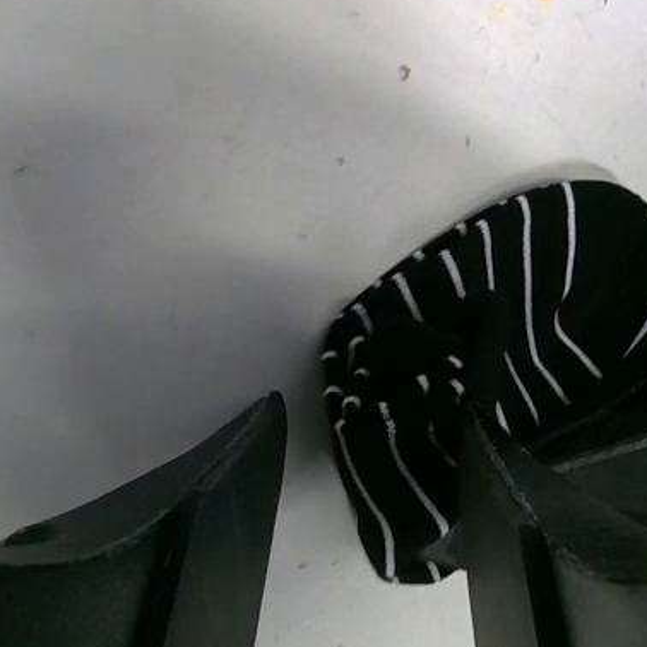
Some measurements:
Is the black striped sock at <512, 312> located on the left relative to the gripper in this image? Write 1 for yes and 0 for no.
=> 0
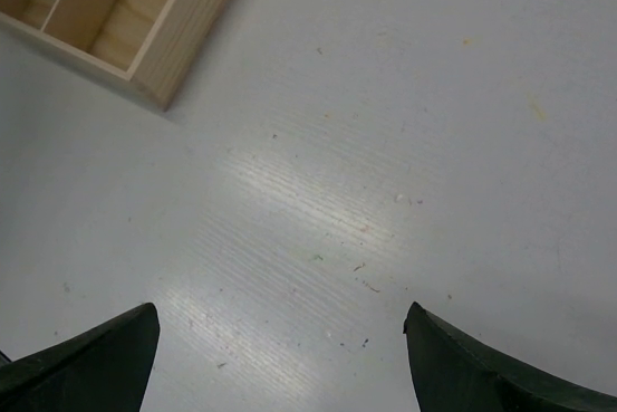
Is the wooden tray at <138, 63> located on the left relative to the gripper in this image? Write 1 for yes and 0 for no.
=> 1
